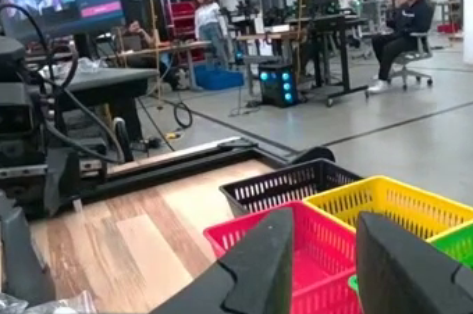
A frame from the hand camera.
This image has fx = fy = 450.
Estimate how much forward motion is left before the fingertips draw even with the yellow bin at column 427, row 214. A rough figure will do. ~32 cm
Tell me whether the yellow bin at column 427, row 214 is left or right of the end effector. right
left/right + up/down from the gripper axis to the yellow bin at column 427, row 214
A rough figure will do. right 14 cm; down 18 cm
